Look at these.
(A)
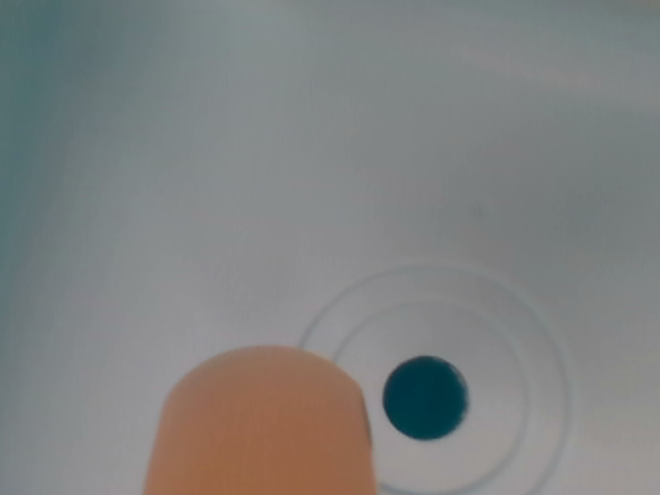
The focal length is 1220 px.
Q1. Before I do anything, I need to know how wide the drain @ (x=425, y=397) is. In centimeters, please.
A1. Approx. 1.8 centimeters.

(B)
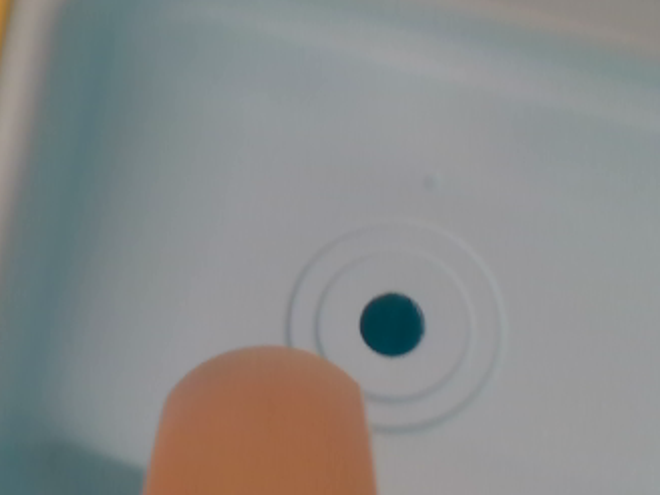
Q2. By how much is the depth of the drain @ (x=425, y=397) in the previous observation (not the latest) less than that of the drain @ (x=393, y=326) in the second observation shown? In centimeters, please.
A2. 8.2 centimeters.

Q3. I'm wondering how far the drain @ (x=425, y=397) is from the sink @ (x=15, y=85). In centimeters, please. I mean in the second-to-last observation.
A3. Approx. 10.7 centimeters.

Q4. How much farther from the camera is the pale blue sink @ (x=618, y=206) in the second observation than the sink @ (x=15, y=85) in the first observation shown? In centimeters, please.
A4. 10.4 centimeters.

